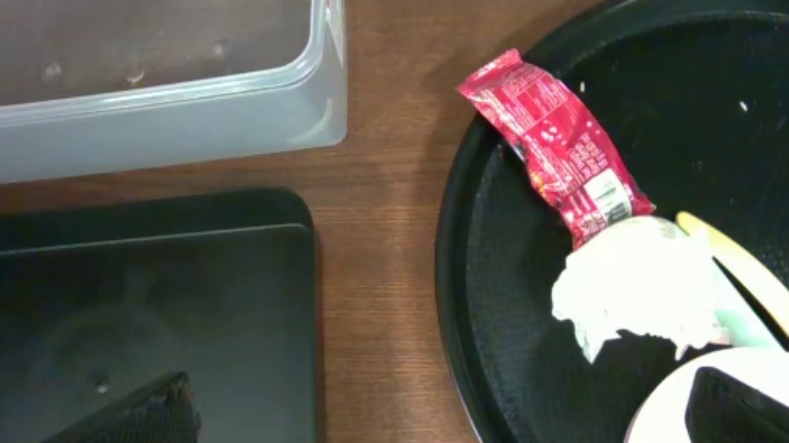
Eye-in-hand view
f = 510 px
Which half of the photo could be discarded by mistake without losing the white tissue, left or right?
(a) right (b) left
(b)
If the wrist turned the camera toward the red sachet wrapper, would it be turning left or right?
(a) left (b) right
(b)
